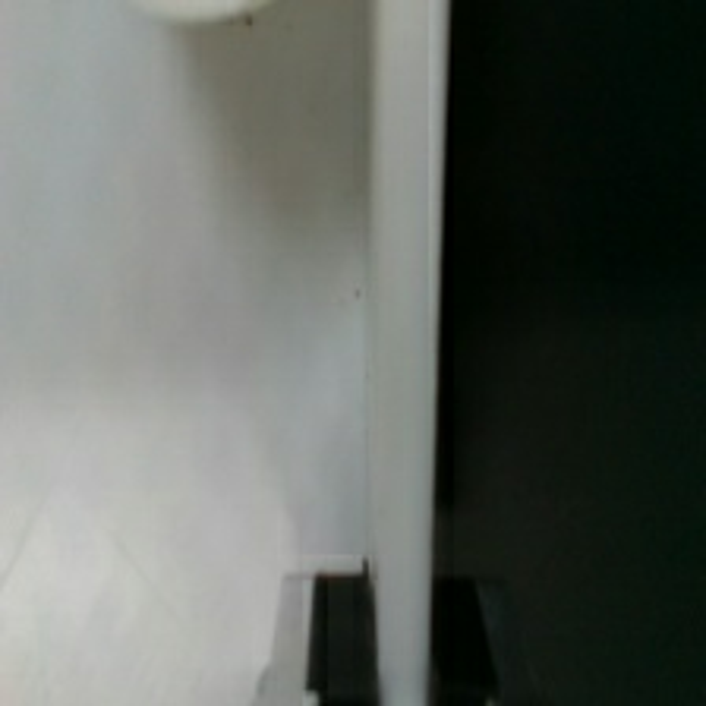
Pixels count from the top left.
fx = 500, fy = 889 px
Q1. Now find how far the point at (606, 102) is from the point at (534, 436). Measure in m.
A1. 0.035 meters.

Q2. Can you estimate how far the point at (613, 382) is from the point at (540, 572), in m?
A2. 0.025 meters.

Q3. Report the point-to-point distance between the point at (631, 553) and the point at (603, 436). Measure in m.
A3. 0.017 meters.

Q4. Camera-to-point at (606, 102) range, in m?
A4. 0.082 meters.

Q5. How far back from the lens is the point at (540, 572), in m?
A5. 0.100 meters.

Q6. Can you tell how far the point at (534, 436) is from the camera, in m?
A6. 0.094 meters.

